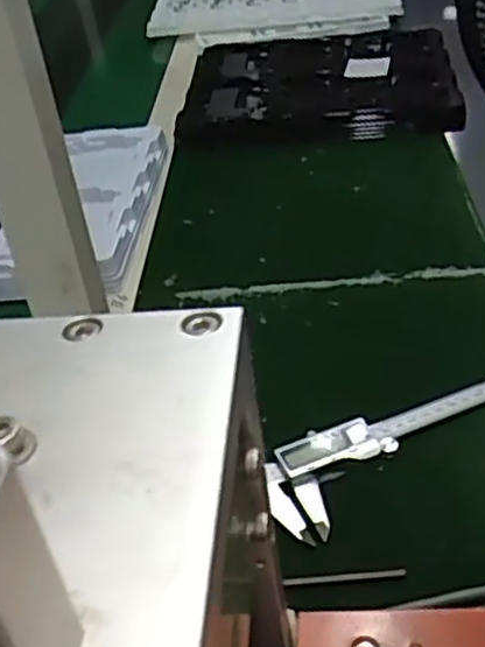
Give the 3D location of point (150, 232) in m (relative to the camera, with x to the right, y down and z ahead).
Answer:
(-0.084, -0.084, 0.738)

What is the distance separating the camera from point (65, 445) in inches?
6.50

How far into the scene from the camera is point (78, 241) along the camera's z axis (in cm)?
50.7

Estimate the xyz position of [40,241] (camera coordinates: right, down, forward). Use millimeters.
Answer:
(-126, -51, 503)

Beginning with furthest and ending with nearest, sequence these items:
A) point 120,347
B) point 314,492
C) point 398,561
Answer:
point 314,492
point 398,561
point 120,347

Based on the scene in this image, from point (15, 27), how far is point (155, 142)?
40.7 cm

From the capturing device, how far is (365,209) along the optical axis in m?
0.738

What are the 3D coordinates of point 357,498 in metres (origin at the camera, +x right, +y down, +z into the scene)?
(0.066, 0.101, 0.453)

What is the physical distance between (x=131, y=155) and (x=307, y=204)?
0.191 metres

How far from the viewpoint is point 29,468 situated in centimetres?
16.1

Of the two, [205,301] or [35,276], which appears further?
[205,301]

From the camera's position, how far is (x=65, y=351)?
0.192m

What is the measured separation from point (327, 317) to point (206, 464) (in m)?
0.461

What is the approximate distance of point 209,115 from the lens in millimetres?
886

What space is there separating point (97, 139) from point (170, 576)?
0.770 m

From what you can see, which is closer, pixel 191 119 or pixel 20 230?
pixel 20 230

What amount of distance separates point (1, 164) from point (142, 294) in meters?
0.207

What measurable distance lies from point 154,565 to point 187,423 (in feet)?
0.115

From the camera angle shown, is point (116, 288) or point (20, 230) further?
point (116, 288)

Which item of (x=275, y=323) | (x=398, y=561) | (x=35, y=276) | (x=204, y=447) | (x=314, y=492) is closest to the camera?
(x=204, y=447)

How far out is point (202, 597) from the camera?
13.2 cm

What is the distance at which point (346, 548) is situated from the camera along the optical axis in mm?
426

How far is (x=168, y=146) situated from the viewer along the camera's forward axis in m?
0.851
